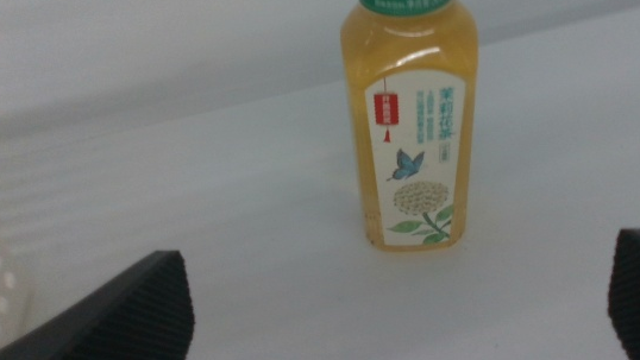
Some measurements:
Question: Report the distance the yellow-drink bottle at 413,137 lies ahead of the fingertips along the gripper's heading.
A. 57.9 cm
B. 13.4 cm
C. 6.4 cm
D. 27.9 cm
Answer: B.

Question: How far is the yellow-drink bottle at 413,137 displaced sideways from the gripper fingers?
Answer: right: 1.3 cm

